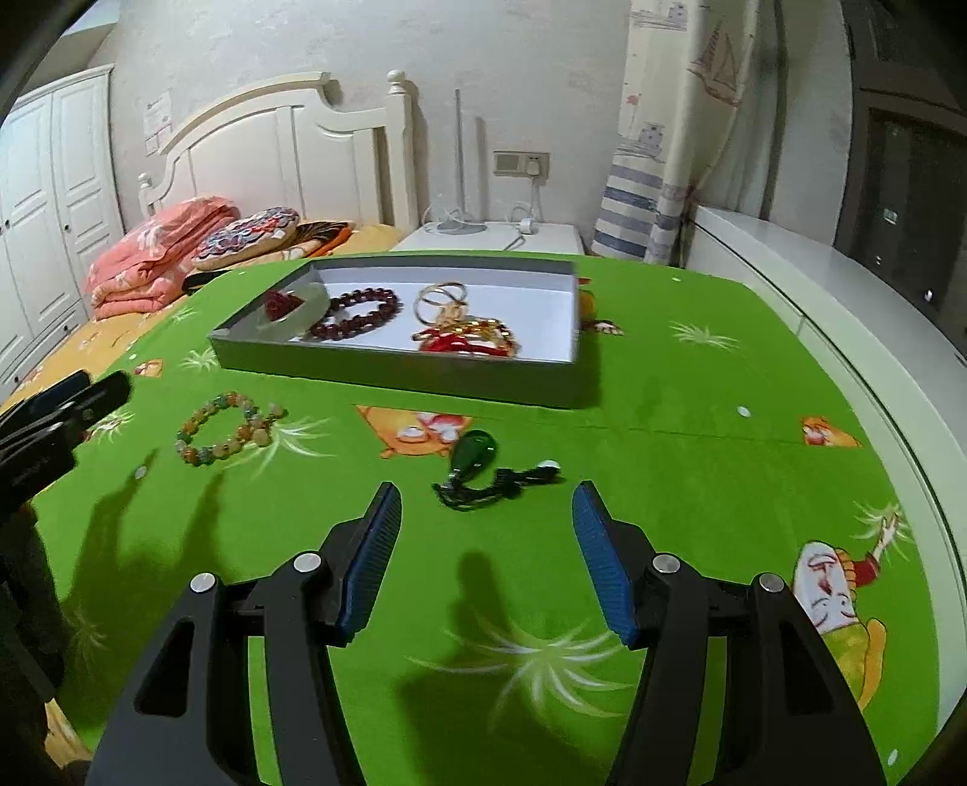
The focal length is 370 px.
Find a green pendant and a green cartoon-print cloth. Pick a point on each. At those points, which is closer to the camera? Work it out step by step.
Green pendant: at (475, 448), depth ≈ 19.2 cm
Green cartoon-print cloth: at (488, 670), depth ≈ 11.2 cm
Comparison: 11.2 < 19.2
Answer: green cartoon-print cloth
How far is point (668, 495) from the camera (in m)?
0.168
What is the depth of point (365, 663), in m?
0.112
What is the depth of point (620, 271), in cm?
39.0
